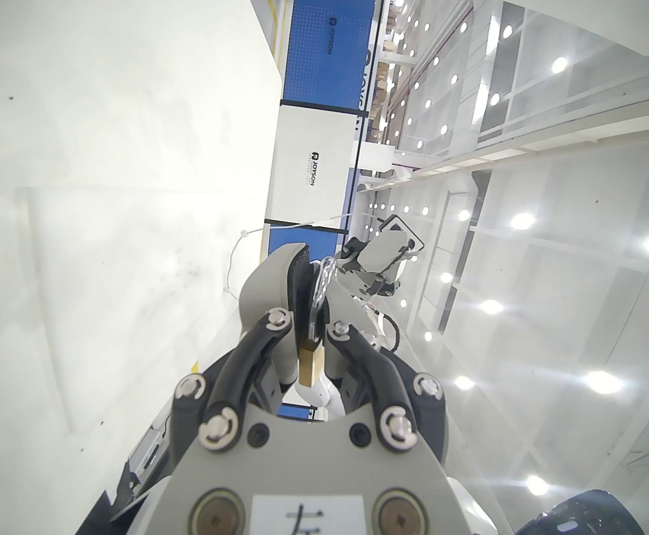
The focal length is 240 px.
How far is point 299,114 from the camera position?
2.864m

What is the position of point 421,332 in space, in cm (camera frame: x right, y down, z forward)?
(352.3, 211.4, 797.5)

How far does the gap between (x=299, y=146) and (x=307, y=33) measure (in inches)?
47.66

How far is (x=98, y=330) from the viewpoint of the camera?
0.198 m

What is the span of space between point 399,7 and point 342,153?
796.4 centimetres

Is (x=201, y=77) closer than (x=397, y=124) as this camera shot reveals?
Yes

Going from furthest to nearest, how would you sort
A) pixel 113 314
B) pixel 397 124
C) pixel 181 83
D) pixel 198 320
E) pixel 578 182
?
pixel 397 124 > pixel 578 182 > pixel 198 320 > pixel 181 83 > pixel 113 314

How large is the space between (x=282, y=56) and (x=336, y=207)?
1849mm

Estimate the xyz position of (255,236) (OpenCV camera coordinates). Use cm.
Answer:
(-17.2, -9.1, 69.6)

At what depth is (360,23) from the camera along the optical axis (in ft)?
8.303

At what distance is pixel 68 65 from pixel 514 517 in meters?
8.306

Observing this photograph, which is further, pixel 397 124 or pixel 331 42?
pixel 397 124

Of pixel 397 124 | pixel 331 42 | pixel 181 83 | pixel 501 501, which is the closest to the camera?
pixel 181 83

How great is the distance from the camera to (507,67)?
16.281ft

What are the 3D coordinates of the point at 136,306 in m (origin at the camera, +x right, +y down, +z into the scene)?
(-0.184, 0.039, 0.242)

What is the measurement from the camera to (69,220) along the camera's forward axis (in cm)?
15.6

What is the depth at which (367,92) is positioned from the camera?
2.755 metres

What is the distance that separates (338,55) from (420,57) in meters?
6.756

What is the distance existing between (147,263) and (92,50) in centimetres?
17.7

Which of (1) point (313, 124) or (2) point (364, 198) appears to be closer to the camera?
(1) point (313, 124)

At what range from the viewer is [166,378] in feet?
1.092

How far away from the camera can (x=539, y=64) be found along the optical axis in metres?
4.015

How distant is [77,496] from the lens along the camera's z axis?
194mm
